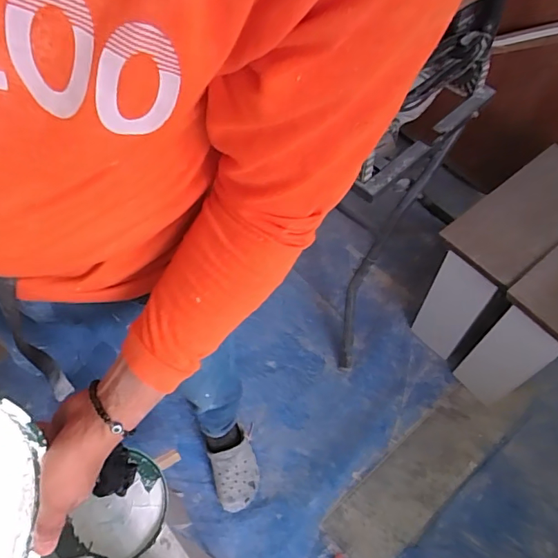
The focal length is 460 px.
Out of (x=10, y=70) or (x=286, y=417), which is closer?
(x=10, y=70)

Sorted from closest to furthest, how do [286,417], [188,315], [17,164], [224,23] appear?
[224,23] → [17,164] → [188,315] → [286,417]

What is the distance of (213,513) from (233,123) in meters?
1.099

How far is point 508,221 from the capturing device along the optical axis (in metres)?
1.036

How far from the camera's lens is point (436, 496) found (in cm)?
114.6

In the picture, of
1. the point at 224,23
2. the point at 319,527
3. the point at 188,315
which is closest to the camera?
the point at 224,23

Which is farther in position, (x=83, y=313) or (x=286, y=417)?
(x=286, y=417)

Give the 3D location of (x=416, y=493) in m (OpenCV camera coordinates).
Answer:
(0.364, 0.566, 1.148)

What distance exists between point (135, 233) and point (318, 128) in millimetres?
198

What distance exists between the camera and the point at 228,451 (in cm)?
111.8

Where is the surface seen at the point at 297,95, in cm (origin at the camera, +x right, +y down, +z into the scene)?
(1.0, -8.7, 23.1)

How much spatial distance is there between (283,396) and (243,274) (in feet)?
3.131

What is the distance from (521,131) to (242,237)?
1.111 metres

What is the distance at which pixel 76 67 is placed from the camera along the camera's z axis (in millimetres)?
207

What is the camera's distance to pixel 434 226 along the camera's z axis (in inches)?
61.04

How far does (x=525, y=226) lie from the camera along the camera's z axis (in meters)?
1.018

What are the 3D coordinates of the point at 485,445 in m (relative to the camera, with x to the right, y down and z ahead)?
(0.566, 0.456, 1.192)

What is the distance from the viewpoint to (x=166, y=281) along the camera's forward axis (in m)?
0.407

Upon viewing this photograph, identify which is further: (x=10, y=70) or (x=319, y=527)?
(x=319, y=527)

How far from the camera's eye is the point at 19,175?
0.880ft

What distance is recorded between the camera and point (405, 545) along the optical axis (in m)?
1.092

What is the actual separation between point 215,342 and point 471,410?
3.537 ft

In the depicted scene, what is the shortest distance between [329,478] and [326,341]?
0.398 m
